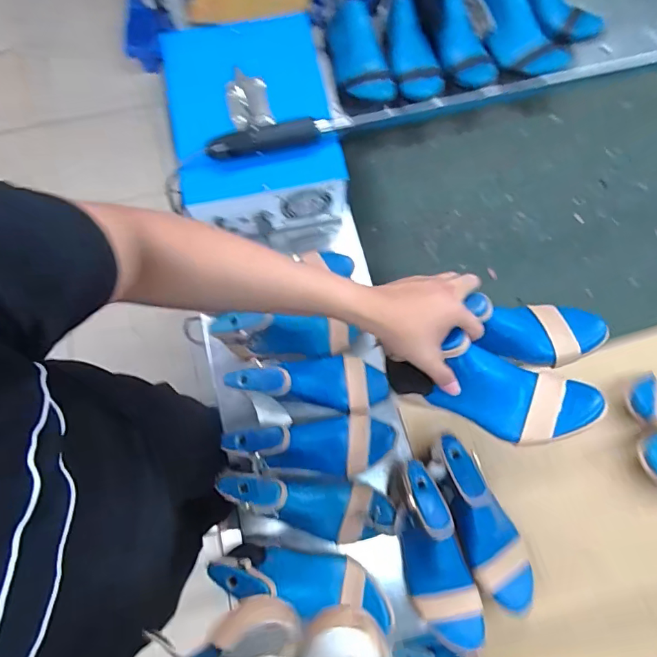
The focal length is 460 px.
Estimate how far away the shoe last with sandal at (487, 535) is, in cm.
64.5
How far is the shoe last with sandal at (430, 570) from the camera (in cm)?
64.1
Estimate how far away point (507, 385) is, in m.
0.479
